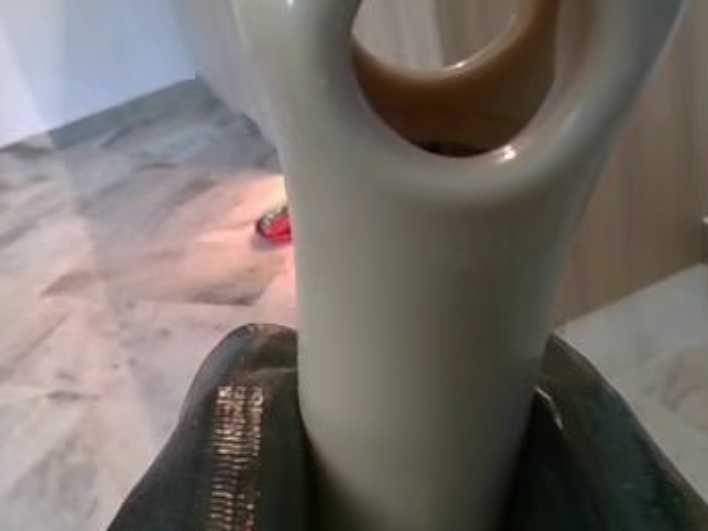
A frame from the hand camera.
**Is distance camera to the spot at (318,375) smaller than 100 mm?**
yes

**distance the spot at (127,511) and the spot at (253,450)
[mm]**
As the crow flies, the spot at (127,511) to the spot at (253,450) is 13 mm.

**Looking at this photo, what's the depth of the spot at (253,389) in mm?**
Measured from the camera, the spot at (253,389) is 73 mm away.

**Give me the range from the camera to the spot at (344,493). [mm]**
The scene depth at the spot at (344,493) is 70 mm.

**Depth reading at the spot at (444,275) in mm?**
The spot at (444,275) appears at a camera distance of 59 mm.

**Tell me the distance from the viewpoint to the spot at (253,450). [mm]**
The distance between the camera and the spot at (253,450) comes out to 66 mm.

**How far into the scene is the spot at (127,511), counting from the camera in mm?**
The estimated depth of the spot at (127,511) from the camera is 70 mm.

